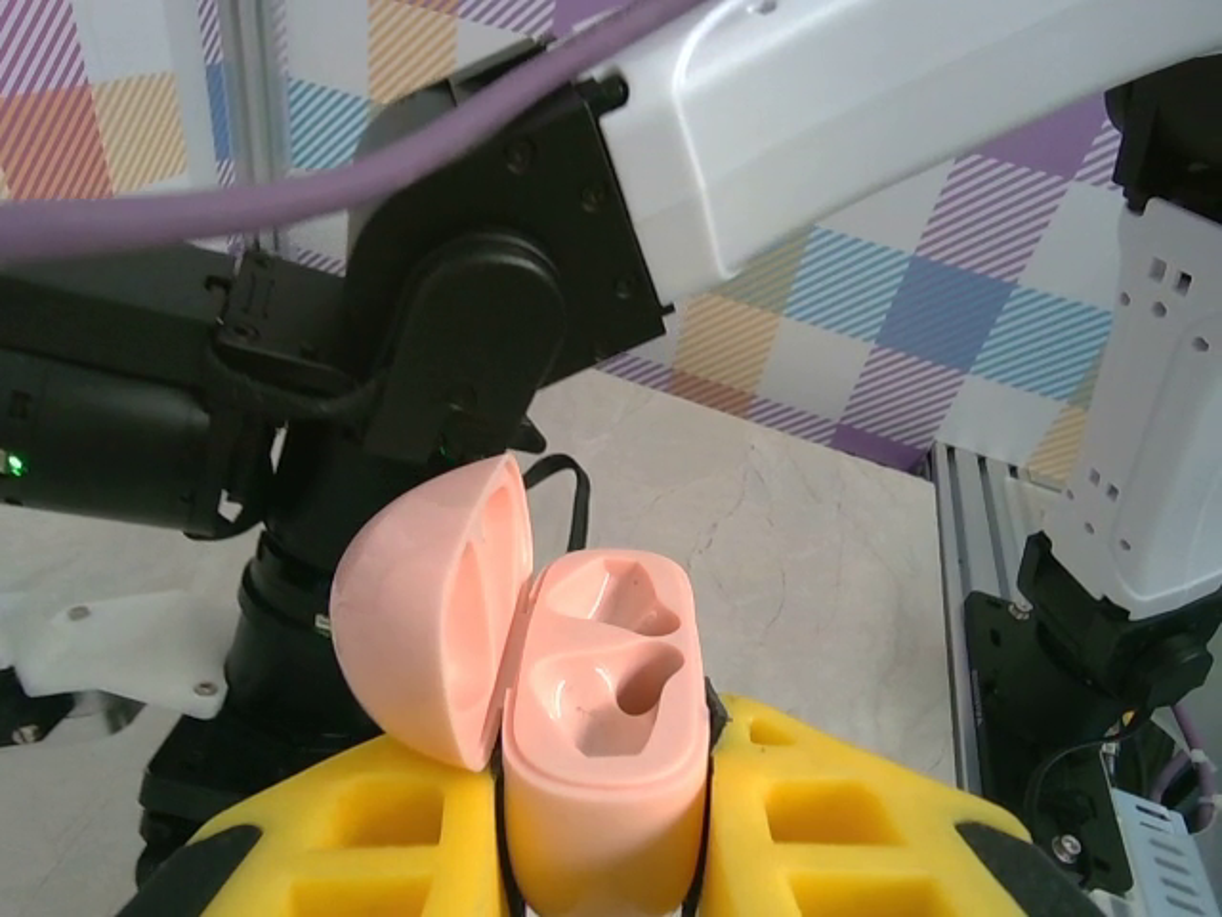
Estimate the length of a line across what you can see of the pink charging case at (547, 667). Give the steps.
Real size ~ 4.4 cm
Edges: (402, 496), (698, 846)
Apparent size = sqrt((698 - 402)**2 + (846 - 496)**2) = 458 px
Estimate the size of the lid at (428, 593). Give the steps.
Real size ~ 2.9 cm
Edges: (398, 740), (454, 470)
Apparent size = sqrt((454 - 398)**2 + (740 - 470)**2) = 276 px
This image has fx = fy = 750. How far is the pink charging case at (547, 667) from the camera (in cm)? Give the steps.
Depth = focal length * real size / apparent size = 750 * 4.4 / 458 = 7.2 cm
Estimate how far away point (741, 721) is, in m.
0.079
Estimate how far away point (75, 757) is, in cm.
34.2
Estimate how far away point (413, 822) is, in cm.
6.9
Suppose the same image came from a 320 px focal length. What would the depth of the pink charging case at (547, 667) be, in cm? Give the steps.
Depth = focal length * real size / apparent size = 320 * 4.4 / 458 = 3.1 cm
